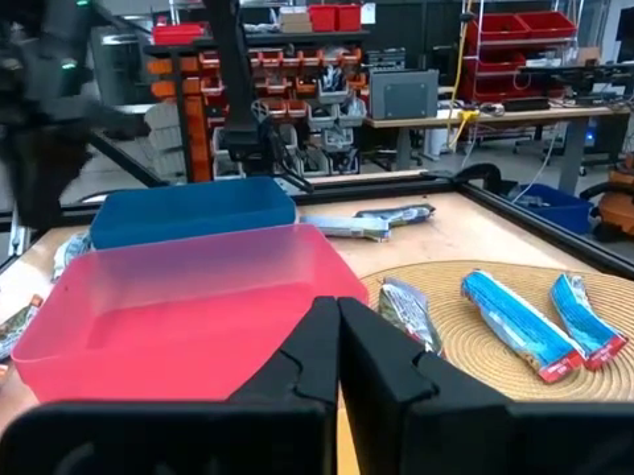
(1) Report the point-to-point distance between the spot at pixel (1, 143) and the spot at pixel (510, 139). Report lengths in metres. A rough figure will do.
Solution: 4.3 meters
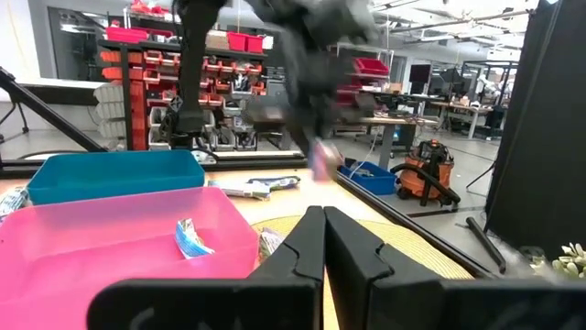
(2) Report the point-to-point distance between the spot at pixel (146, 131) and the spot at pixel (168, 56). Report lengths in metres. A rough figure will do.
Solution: 0.6 meters
